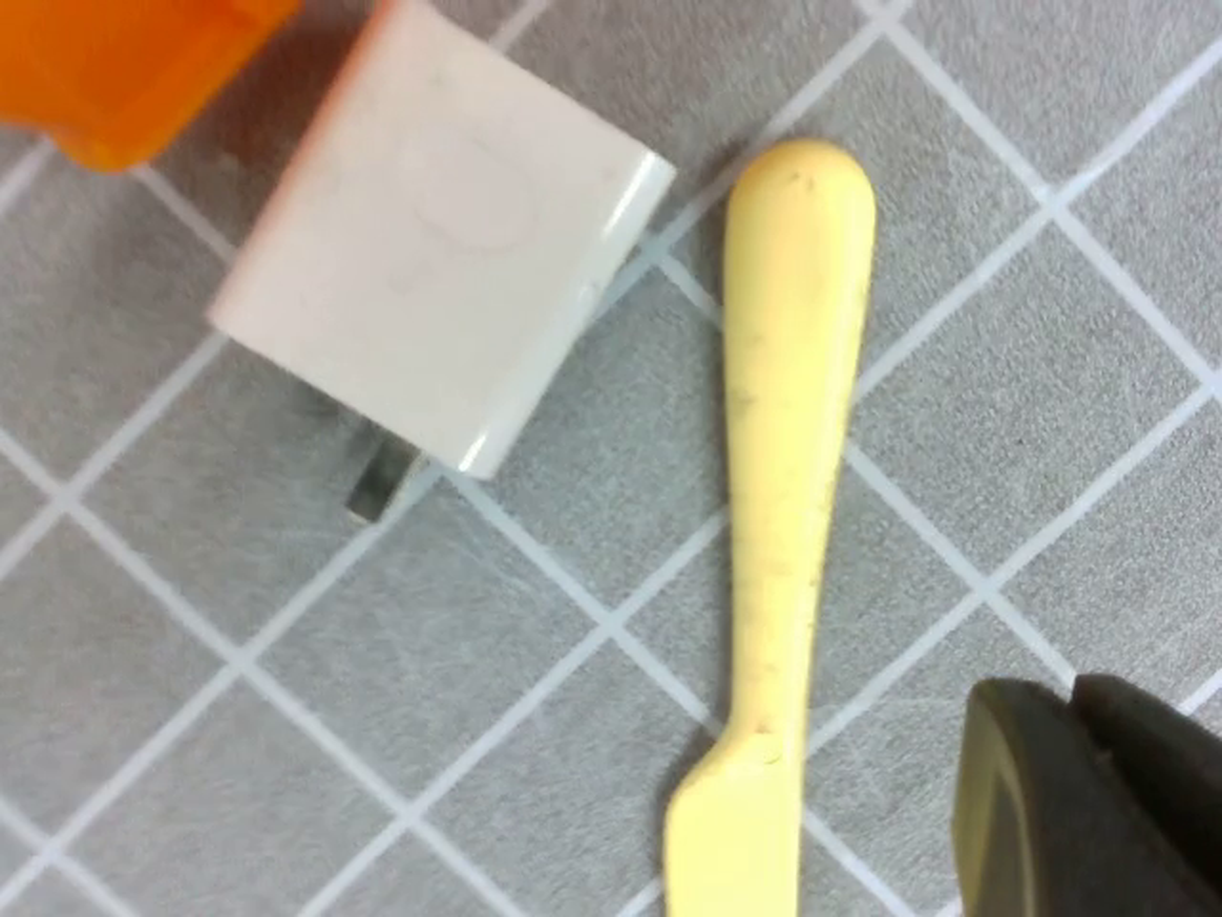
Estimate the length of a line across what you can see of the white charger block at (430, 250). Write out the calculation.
Actual size ≈ 4.9 cm
Endpoints: (342, 399), (535, 76)
Apparent size = √((535 - 342)² + (399 - 76)²) = 376 px
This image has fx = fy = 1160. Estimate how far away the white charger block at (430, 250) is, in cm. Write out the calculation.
Depth = focal length × actual size / apparent size = 1160 × 4.9 / 376 = 15.1 cm
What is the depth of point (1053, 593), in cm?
19.0
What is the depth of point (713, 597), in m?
0.190
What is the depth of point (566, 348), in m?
0.159
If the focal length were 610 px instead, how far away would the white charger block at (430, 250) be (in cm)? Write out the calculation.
Depth = focal length × actual size / apparent size = 610 × 4.9 / 376 = 7.9 cm
